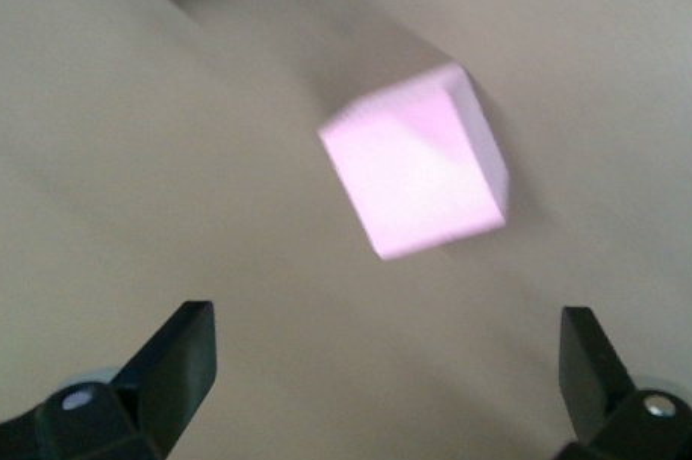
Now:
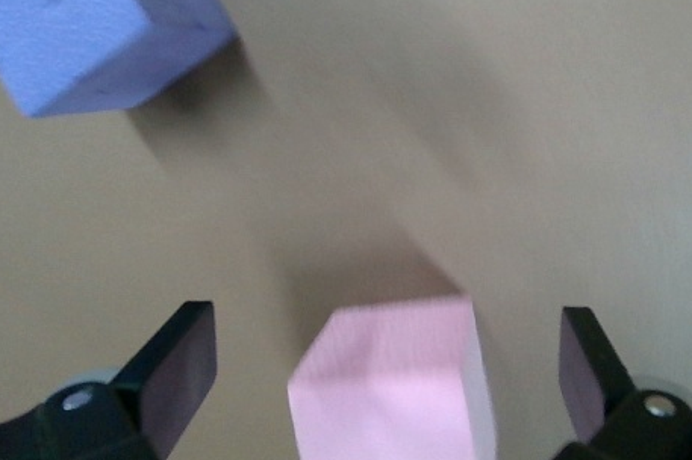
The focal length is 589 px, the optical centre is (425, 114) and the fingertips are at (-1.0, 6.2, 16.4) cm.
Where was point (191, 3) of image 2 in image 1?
out of view
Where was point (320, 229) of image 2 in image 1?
[329, 36]
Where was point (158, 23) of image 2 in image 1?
out of view
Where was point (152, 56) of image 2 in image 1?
out of view
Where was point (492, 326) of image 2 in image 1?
[490, 91]
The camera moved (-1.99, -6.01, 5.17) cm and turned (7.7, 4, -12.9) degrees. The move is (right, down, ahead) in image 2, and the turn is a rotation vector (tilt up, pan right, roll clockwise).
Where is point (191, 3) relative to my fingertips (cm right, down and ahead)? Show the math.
Match in image 1: out of view, so can't triangulate
Depth ≈ 21.5 cm
Right of the camera = (x - centre x) · depth / focal length = (191 - 425) · 21.5 / 589 = -8.5 cm
Down from the camera = (y - centre y) · depth / focal length = (3 - 114) · 21.5 / 589 = -4.1 cm
Offset = (right, down, depth) - fingertips = (-8.5, -4.1, 21.5) - (-1.0, 6.2, 16.4) = (-7.5, -10.3, 5.1) cm
If I closed now, would that point be between the fingertips? no
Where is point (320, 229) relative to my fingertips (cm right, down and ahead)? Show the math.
Match in image 1: (329, 36)
Lens distortion: small
Without the rotation = (329, 36) rotated by (-7.7, -4, 12.9) degrees = (299, 90)
Shift in y = 90 - 229 = -139 px
Pixels from centre = 90 - 114 = -24 px
Depth = (focal length · move down - pixels from centre · move ahead) / shift = (589 · (-6.01) - (-24) · 5.17) / (-139) = (-3539.89 - (-124.08)) / (-139) = -3415.81 / (-139) = 24.6 cm
Right of the camera = (x - centre x) · depth / focal length = (320 - 425) · 24.6 / 589 = -4.4 cm
Down from the camera = (y - centre y) · depth / focal length = (229 - 114) · 24.6 / 589 = 4.8 cm
Offset = (right, down, depth) - fingertips = (-4.4, 4.8, 24.6) - (-1.0, 6.2, 16.4) = (-3.4, -1.4, 8.2) cm
If I closed now, would that point be between the fingertips? no
